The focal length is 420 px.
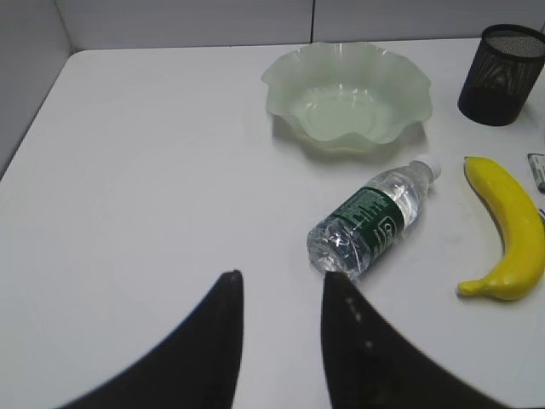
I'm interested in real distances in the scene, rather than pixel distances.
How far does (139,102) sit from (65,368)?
14.39 inches

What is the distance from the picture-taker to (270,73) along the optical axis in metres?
0.556

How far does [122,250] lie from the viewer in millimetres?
422

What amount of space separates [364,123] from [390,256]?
0.208m

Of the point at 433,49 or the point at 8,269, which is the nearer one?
the point at 8,269

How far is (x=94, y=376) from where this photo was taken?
340mm

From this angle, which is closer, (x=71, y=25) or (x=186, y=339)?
(x=186, y=339)

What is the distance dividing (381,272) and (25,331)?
1.061 feet

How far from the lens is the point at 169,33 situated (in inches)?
26.37

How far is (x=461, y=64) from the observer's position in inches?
25.73

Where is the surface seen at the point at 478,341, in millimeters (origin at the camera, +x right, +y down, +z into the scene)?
(174, 130, 358)

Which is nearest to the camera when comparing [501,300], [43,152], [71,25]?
[501,300]

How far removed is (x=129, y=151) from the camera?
524mm

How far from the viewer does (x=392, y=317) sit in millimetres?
372

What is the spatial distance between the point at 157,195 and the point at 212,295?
39.1 cm

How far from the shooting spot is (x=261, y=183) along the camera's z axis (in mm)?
484

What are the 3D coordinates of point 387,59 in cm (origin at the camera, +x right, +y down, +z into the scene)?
(15.6, -17.5, 57.3)

